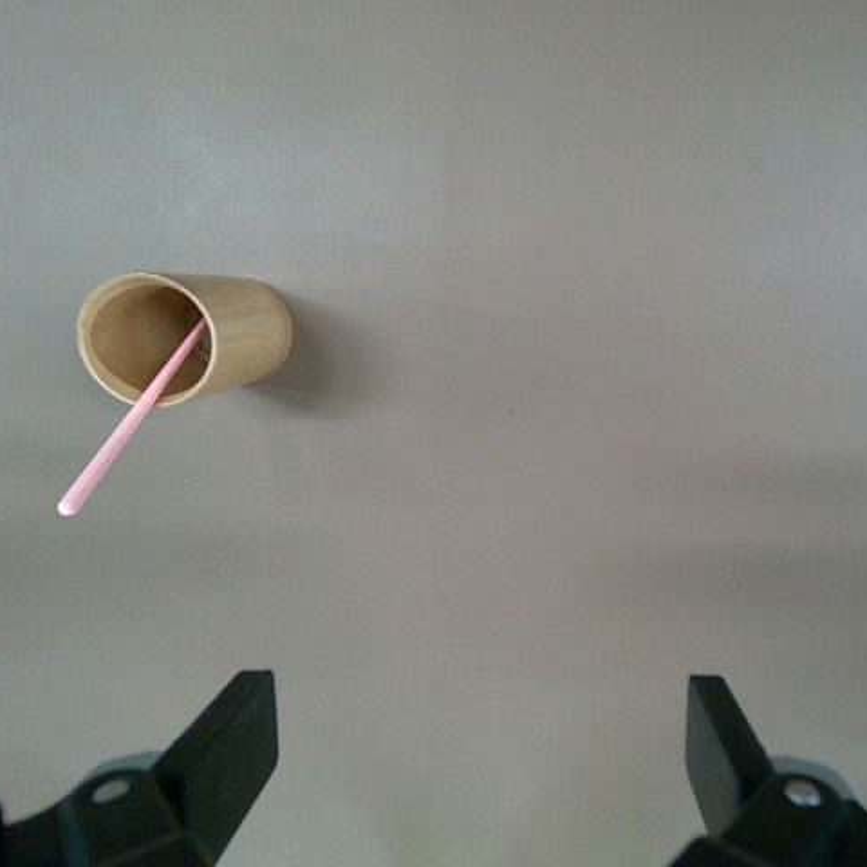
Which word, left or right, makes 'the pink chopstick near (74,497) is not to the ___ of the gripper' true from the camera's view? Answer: right
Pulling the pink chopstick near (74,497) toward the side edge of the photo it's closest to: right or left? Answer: left
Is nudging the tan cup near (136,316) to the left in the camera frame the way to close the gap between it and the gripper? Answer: no
